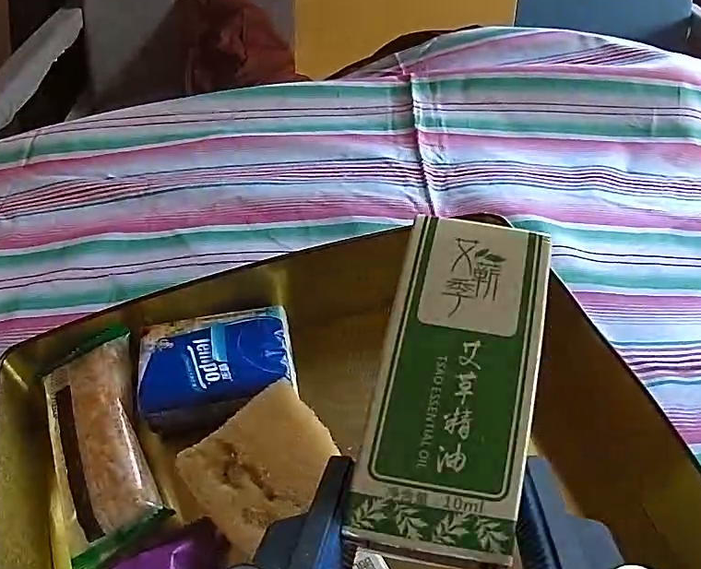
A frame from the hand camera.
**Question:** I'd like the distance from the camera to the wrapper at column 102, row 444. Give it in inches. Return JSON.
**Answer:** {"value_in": 9.0}

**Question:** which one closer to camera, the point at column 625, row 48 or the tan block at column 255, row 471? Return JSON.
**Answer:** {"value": "tan block at column 255, row 471"}

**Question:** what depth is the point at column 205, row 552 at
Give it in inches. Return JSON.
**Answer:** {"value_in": 7.8}

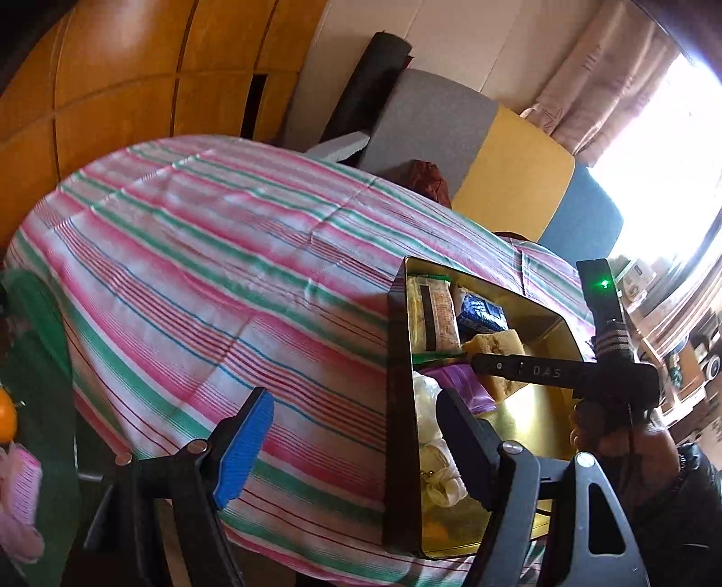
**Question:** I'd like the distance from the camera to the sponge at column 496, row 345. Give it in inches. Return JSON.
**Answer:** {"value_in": 9.8}

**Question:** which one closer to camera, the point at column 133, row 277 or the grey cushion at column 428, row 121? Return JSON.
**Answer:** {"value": "point at column 133, row 277"}

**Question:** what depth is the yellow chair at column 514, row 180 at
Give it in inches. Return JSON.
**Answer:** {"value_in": 31.8}

